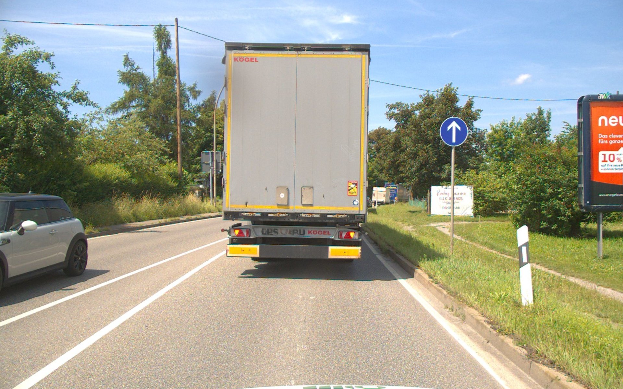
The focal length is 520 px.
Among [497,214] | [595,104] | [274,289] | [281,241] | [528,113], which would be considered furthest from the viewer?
[528,113]

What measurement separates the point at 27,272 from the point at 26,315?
165cm

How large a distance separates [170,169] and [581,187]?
25.7 meters

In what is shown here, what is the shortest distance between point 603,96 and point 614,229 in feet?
35.1

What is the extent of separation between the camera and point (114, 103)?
41.0m

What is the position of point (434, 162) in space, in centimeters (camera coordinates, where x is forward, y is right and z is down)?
(3640, 821, -190)

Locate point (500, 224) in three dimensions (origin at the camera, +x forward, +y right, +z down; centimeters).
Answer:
(2432, 853, 147)

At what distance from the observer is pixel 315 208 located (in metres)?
9.12

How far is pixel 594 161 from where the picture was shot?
13.4 metres

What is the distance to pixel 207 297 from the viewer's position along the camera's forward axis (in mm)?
7573

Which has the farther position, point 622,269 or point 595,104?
point 595,104

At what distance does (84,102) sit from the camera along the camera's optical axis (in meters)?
18.1

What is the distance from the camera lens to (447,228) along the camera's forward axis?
24.7 meters

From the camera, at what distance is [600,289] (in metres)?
9.36

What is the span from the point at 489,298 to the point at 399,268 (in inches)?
173

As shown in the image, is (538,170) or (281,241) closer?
(281,241)

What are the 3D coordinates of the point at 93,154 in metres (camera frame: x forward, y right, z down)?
(26.04, -11.09, -1.74)

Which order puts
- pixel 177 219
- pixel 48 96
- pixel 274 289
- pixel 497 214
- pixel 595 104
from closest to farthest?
pixel 274 289 < pixel 595 104 < pixel 48 96 < pixel 177 219 < pixel 497 214

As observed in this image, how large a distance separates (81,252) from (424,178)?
95.7 ft

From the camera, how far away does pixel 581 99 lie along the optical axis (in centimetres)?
1363

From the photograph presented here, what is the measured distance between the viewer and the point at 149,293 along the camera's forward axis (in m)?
7.81

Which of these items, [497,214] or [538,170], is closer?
[538,170]

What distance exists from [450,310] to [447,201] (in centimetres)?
2636
